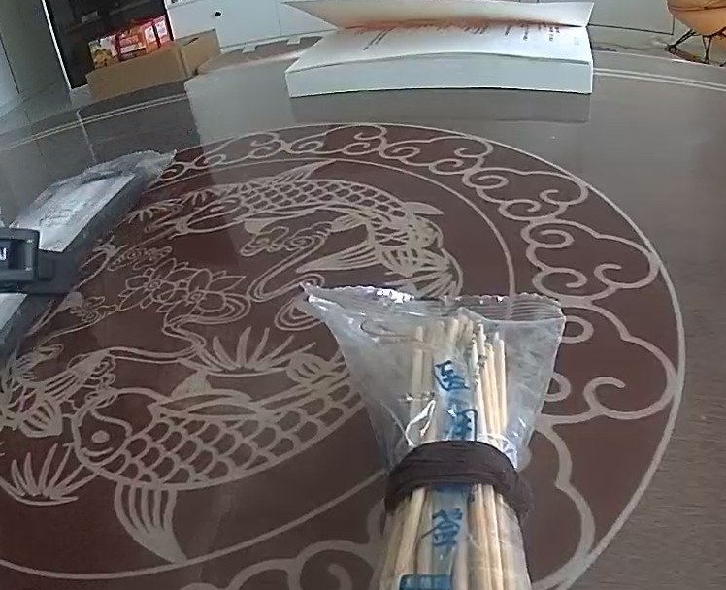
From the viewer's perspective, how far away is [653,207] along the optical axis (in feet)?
0.767

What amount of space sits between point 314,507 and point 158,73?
304.3 cm

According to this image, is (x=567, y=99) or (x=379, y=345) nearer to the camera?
(x=379, y=345)

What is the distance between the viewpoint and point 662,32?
7.502ft

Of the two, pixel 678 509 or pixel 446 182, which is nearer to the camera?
pixel 678 509

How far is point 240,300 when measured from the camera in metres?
0.218

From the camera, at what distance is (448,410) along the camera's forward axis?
0.120 m

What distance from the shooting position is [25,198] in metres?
0.390

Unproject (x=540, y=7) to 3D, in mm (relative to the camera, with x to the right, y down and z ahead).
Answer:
(119, -222, 397)

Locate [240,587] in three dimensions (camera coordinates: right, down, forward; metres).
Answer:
(-0.031, 0.066, 0.126)

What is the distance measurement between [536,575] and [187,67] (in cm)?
300.9

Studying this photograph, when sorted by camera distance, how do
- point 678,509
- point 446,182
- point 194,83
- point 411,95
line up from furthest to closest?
point 194,83, point 411,95, point 446,182, point 678,509

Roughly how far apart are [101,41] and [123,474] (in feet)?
10.865

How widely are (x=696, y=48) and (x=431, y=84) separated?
2.087 m

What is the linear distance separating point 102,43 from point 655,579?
3.412 m

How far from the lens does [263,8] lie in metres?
2.755

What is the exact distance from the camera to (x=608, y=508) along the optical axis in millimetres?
126

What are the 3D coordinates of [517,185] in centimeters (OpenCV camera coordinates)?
(6.7, -5.1, 25.8)

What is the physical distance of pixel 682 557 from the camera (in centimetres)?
11.1

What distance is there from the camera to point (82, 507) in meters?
0.154

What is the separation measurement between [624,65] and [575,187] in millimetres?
234

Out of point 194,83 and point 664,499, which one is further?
point 194,83

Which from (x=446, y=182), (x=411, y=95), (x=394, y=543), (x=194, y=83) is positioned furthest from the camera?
(x=194, y=83)
